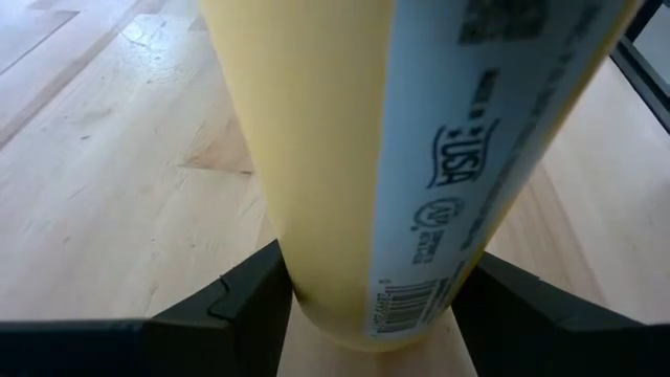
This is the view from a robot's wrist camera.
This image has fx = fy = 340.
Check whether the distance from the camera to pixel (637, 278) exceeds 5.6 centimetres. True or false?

true

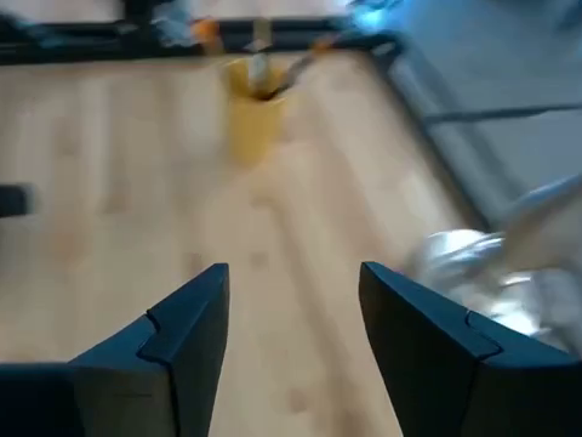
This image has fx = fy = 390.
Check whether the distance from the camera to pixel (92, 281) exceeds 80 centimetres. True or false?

false

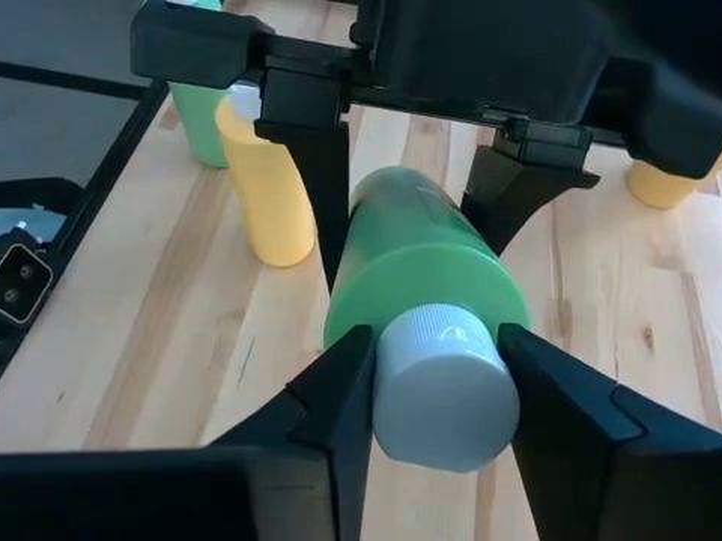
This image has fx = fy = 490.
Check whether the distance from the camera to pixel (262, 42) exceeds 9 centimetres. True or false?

true

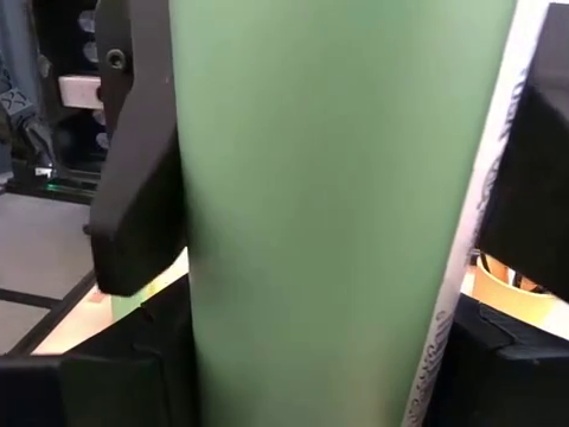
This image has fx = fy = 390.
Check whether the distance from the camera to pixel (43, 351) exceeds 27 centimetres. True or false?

true

